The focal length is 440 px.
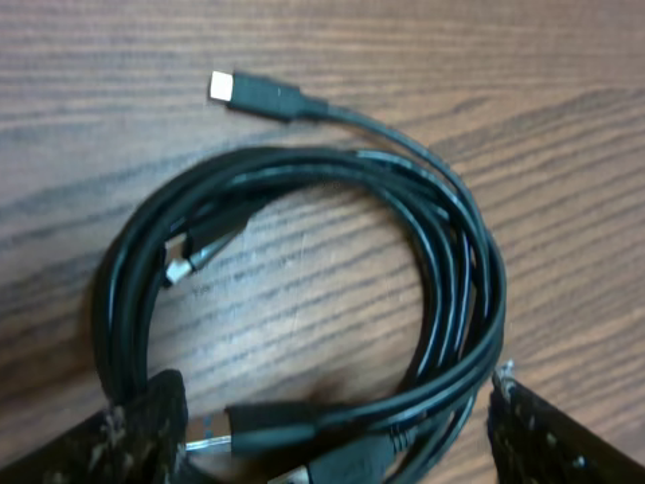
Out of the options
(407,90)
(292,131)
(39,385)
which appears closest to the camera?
(39,385)

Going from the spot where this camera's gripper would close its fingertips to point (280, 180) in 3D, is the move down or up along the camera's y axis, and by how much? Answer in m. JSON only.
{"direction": "up", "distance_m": 0.054}

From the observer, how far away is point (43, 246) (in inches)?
5.01

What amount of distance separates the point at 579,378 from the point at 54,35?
0.25 m

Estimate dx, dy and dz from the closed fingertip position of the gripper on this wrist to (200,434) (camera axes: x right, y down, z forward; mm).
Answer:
(-40, 23, 36)

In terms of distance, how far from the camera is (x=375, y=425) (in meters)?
0.14

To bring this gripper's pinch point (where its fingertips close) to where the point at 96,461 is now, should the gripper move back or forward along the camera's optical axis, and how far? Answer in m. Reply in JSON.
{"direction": "back", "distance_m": 0.031}

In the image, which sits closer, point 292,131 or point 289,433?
point 289,433

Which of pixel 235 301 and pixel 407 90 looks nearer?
pixel 235 301

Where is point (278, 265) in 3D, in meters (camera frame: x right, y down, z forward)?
(-0.015, 0.008, 0.152)

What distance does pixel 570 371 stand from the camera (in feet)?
0.65

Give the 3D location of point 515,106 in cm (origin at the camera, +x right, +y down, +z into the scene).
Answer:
(9.2, -6.5, 20.4)

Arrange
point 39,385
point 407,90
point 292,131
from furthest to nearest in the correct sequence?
point 407,90, point 292,131, point 39,385

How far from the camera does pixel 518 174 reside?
0.653 feet

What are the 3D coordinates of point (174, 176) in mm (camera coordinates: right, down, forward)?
(-47, -21, 143)

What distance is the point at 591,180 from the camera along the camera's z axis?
218 millimetres

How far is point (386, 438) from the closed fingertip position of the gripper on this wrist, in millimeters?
54

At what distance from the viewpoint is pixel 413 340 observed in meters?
0.17

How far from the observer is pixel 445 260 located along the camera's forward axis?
0.17 metres

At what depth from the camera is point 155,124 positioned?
143 mm

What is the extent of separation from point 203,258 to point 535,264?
0.15 meters

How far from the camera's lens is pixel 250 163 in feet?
0.45

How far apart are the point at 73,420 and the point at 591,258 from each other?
0.741 feet

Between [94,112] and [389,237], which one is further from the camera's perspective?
[389,237]

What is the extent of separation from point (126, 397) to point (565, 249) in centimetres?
19.4

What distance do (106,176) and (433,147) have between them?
12.4 centimetres
